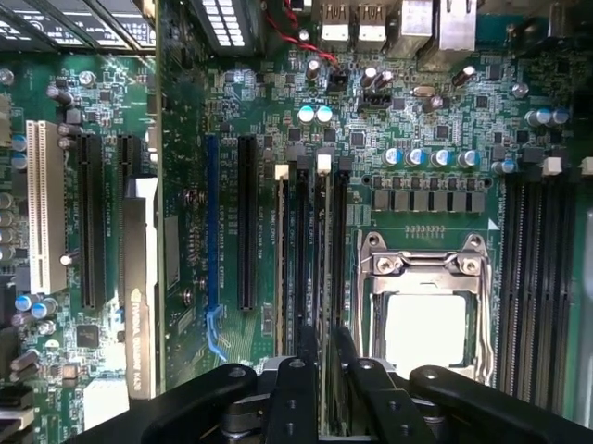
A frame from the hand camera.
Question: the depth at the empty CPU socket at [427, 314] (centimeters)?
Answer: 19.3

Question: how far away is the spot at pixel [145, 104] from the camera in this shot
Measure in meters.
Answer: 0.189

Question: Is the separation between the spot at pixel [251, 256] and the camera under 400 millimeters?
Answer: yes

